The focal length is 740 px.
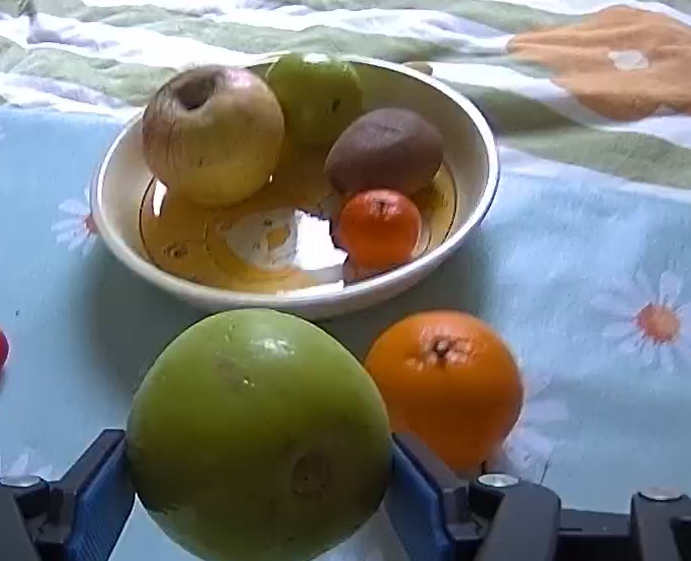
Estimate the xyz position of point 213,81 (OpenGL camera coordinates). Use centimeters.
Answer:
(-6.3, 9.8, -35.5)

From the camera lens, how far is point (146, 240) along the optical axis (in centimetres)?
36.4

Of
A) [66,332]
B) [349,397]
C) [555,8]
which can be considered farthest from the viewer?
[555,8]

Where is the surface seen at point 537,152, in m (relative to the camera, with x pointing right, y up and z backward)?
(0.189, 0.123, -0.707)

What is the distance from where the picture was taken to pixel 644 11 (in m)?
0.89

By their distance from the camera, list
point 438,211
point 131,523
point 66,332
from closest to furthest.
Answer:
point 131,523 < point 66,332 < point 438,211

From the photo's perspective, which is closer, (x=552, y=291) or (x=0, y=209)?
(x=552, y=291)

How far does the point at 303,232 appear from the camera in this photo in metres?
0.37

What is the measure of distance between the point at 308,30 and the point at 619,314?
68.8 cm

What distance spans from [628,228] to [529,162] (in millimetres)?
343

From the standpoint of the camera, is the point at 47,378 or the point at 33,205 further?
the point at 33,205

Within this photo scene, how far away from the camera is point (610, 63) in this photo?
81.0cm

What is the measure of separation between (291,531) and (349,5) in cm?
93.3

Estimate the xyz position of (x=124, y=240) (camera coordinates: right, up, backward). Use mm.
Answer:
(-101, 18, -332)

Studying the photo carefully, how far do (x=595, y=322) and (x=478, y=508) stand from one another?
24.2 centimetres

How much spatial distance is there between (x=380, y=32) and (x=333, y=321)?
65.2 cm

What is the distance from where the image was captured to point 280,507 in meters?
0.12

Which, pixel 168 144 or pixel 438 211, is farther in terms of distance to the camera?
pixel 438 211

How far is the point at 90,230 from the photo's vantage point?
38.7 cm

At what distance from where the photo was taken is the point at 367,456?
0.409ft

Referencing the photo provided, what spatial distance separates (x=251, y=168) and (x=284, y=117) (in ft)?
0.16

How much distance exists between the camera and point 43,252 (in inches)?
14.83

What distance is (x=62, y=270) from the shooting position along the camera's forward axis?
366 mm
